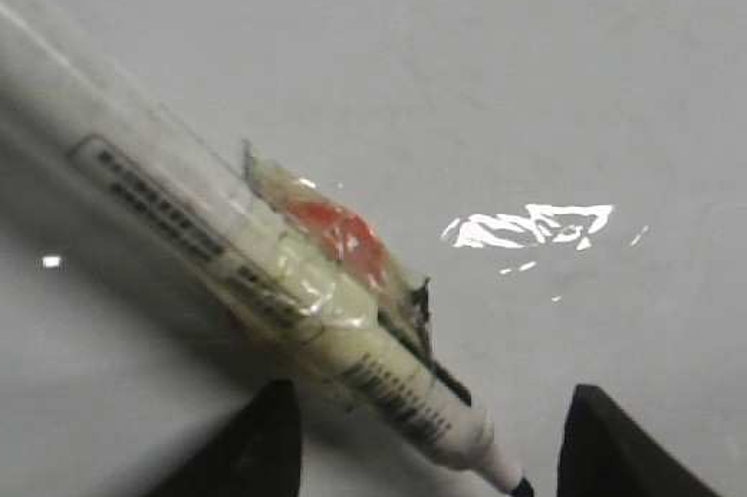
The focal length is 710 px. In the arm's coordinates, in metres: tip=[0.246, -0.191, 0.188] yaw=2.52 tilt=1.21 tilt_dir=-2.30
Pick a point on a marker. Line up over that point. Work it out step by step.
Marker: pixel (266, 289)
Spot straight below the gripper: (428, 442)
Error right in the picture: about -0.032 m
Error up in the picture: about 0.005 m
Picture right, in the arm's axes = (cos(yaw), sin(yaw)) = (cos(2.52), sin(2.52)) = (-0.813, 0.582)
Picture up, in the arm's axes = (-sin(yaw), cos(yaw)) = (-0.582, -0.813)
Move = error right * picture right + error up * picture up = -0.032 * (-0.813, 0.582) + 0.005 * (-0.582, -0.813) = (0.023, -0.023) m
New position = tip + move = (0.246, -0.191) + (0.023, -0.023) = (0.269, -0.214) m
Distance to move = sqrt(0.023^2 + (-0.023)^2) = 0.033 m
Lined up before the move (within 0.02 m)? 0.033 >= 0.02, so no
